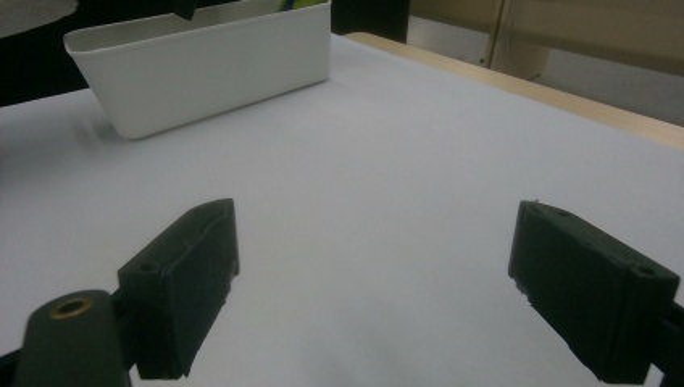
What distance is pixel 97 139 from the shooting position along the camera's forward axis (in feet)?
1.246

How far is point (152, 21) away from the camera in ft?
1.351

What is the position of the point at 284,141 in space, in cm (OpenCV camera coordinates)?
(-5.8, -5.3, 35.8)

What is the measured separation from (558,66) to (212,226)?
8.791ft

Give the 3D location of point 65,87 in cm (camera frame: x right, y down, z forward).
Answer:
(-47.8, -18.3, 60.3)

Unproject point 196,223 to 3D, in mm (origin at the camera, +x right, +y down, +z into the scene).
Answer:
(-33, 7, 78)

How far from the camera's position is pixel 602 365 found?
0.232 ft

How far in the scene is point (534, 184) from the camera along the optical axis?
0.289 meters

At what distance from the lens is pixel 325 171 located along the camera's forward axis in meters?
0.315

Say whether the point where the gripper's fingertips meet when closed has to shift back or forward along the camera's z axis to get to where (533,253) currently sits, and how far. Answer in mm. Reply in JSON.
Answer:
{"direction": "back", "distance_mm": 22}

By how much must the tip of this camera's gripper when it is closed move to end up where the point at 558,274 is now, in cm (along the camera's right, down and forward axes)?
(4.2, 1.3, -3.1)

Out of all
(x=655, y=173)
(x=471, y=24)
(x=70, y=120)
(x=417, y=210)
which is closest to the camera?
(x=417, y=210)

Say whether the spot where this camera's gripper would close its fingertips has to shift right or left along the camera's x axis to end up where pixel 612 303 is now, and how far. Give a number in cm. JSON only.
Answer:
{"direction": "right", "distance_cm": 4.4}

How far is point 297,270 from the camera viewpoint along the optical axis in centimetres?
23.3

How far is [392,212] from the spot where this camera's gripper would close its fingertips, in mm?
162

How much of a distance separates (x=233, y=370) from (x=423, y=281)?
121mm

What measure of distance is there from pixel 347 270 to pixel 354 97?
0.258 meters

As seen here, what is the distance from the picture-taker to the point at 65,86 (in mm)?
602

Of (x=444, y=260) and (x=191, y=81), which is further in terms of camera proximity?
(x=191, y=81)

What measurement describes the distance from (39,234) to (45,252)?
0.97 inches

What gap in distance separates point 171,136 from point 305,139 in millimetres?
147

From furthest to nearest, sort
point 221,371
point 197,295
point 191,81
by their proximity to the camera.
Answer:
point 191,81 > point 221,371 > point 197,295

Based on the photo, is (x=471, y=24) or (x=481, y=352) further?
(x=471, y=24)

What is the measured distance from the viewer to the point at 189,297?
2.66 inches

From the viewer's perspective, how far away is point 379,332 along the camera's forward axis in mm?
197

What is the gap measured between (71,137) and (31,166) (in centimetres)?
5.5

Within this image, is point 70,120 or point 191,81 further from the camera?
point 70,120
